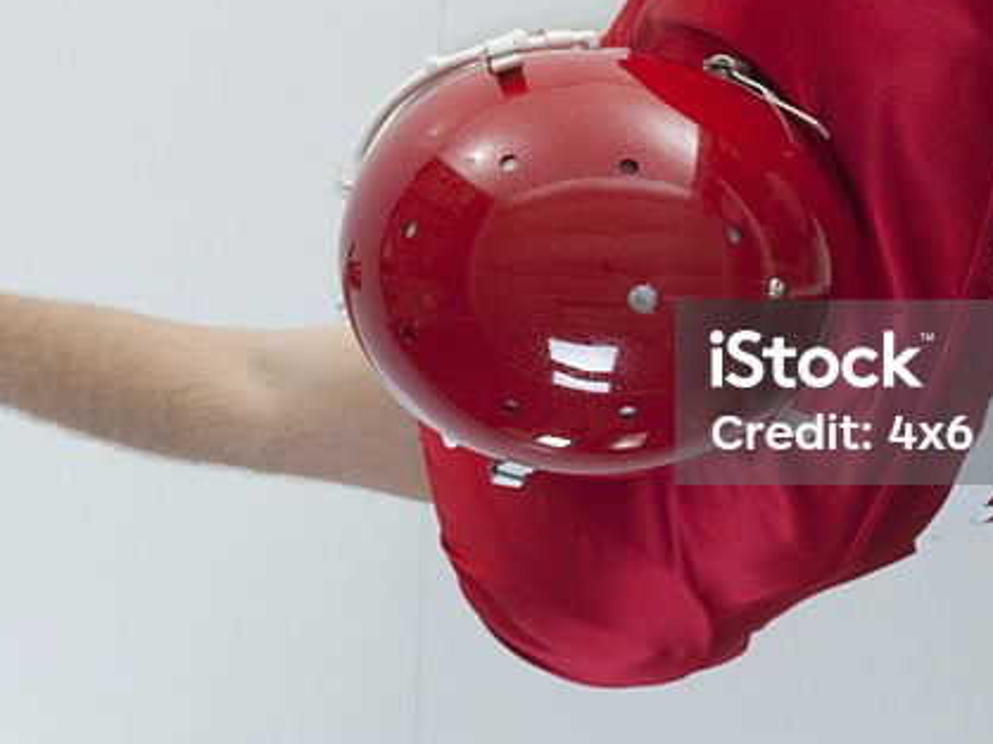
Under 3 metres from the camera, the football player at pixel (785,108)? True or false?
true

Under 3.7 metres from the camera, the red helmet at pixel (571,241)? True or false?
true

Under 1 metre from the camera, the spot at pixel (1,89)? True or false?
false

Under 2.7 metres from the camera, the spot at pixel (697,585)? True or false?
true

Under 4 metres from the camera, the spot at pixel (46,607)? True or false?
true

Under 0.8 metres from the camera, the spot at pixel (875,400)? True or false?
false

